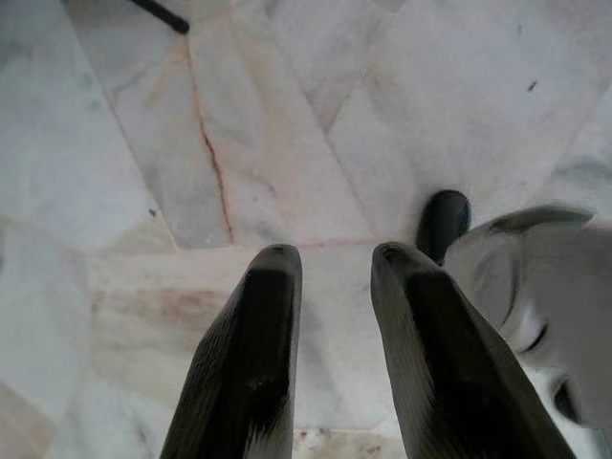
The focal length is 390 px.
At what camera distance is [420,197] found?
612 mm

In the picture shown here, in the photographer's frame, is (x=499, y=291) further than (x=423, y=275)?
Yes

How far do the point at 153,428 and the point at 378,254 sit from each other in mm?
800

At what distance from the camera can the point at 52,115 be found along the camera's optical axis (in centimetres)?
77.9

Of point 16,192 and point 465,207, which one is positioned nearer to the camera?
point 465,207

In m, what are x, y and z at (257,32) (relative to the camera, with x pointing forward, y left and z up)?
(0.649, 0.086, 0.323)

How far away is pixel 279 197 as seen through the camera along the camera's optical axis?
25.64 inches

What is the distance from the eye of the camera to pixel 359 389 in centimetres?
64.2

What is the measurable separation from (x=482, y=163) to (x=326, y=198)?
0.249 m

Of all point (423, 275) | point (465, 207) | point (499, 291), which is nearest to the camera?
point (423, 275)

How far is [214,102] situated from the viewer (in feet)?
2.192

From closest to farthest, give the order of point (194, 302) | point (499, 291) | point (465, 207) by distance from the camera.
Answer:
point (499, 291) → point (465, 207) → point (194, 302)

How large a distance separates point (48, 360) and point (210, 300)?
1.304 feet

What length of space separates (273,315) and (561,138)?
25.88 inches

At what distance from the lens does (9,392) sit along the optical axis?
80.4 cm

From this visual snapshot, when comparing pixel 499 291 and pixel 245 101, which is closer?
pixel 499 291

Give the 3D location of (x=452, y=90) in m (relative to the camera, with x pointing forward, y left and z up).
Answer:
(0.599, -0.225, 0.208)

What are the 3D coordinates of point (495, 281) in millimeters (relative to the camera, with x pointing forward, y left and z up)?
(244, -119, -37)

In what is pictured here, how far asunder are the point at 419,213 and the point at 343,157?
15.2cm

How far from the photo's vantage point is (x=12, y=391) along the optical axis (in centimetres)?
80.3

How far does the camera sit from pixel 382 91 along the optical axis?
617mm

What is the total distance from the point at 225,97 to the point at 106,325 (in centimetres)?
48.4

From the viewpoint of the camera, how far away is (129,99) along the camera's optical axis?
70.9 centimetres
